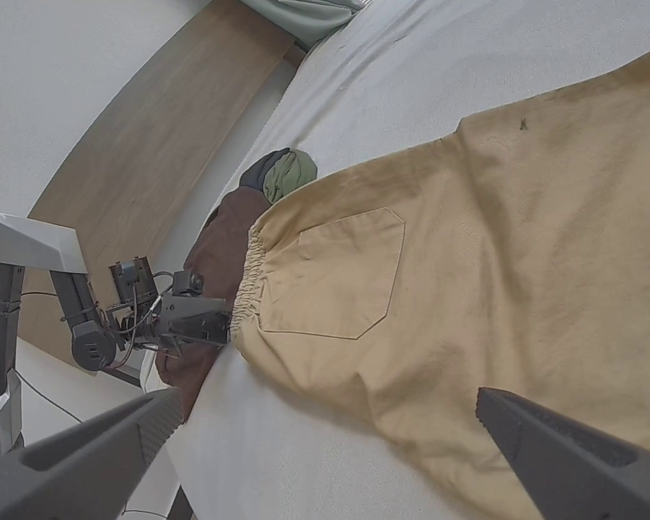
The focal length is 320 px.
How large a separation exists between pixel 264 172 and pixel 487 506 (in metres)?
0.58

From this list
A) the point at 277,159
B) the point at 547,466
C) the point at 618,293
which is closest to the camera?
the point at 547,466

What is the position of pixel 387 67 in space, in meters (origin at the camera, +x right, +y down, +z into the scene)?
(0.111, -0.340, 0.500)

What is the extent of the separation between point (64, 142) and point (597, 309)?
1.22 meters

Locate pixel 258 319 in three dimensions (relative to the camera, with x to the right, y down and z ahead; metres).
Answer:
(-0.069, 0.062, 0.329)

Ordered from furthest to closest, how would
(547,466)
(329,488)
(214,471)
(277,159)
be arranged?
(277,159), (214,471), (329,488), (547,466)

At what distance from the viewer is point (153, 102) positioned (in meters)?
0.91

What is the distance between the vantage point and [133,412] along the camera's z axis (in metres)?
0.07

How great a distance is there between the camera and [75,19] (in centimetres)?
76.8

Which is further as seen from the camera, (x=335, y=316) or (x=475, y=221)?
(x=335, y=316)

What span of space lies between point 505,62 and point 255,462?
0.48m

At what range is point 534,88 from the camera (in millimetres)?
225

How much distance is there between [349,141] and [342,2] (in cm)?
97.7

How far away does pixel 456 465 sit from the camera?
5.60 inches

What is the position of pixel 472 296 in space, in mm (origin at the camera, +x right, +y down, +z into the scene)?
(96, 25, 196)

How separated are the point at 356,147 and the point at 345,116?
13.1 cm

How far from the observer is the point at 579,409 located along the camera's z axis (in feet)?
0.40

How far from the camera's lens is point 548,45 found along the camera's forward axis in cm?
22.7

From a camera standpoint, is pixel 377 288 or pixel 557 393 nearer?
pixel 557 393

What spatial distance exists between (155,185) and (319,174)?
26.36 inches

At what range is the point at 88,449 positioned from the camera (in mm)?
50

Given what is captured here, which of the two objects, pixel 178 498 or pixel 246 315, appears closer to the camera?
pixel 246 315

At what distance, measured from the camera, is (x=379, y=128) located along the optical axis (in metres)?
0.41
